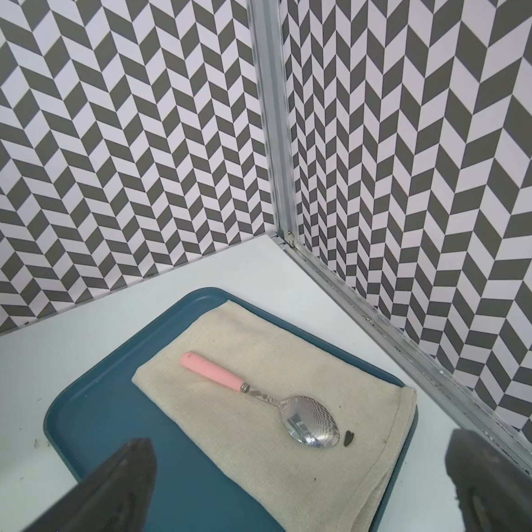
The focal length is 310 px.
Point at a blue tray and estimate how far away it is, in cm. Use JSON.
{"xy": [101, 412], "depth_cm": 31.6}
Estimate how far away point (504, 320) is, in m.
0.296
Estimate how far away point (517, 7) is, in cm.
20.5
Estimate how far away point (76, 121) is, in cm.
38.1
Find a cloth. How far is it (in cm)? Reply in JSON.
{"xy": [318, 489], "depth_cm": 23.4}
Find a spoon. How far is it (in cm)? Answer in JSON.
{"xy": [308, 422], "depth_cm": 27.1}
